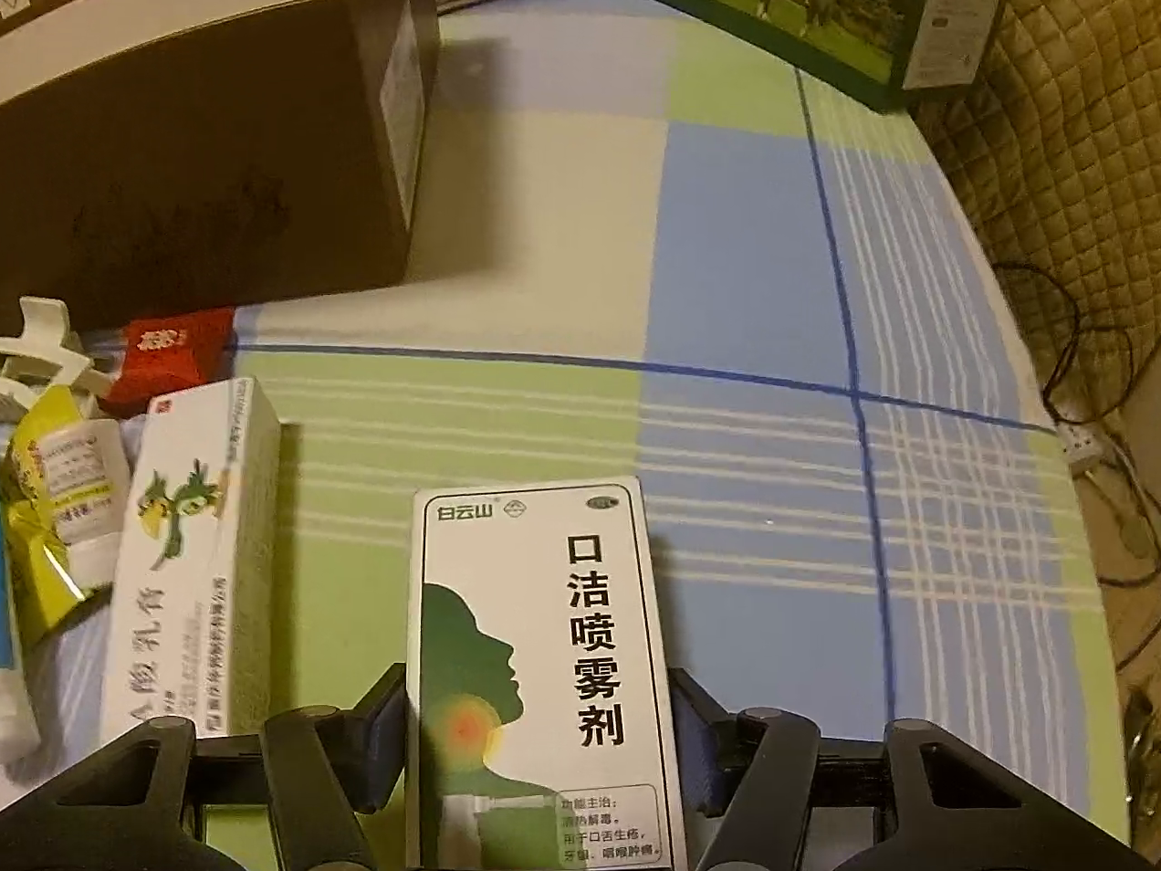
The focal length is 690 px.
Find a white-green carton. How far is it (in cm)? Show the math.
Pixel: (541, 750)
Edges: (408, 688), (665, 677)
Span in the image = sqrt((665 - 408)**2 + (688 - 677)**2) = 257 px
Actual span ~ 4.9 cm
Depth = focal length * actual span / span in the image = 690 * 4.9 / 257 = 13.2 cm
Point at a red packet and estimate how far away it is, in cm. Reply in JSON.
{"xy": [172, 354], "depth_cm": 21.3}
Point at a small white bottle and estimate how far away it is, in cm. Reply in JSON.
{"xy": [85, 466], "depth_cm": 16.8}
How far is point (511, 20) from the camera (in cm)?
39.0
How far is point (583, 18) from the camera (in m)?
0.390
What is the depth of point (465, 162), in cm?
29.3
